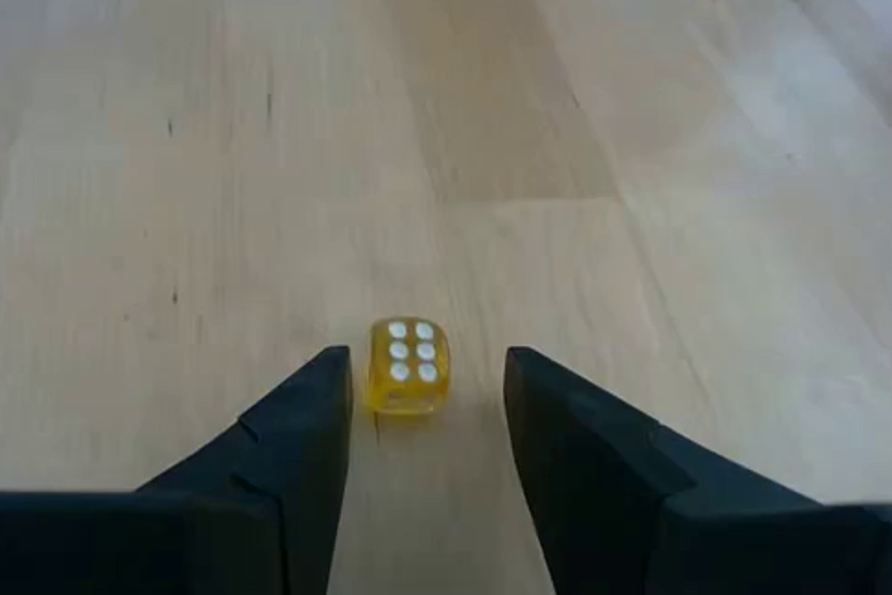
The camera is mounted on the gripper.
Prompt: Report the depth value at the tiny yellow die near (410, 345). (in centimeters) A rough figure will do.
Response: 11 cm

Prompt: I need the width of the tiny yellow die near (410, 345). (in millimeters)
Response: 15 mm

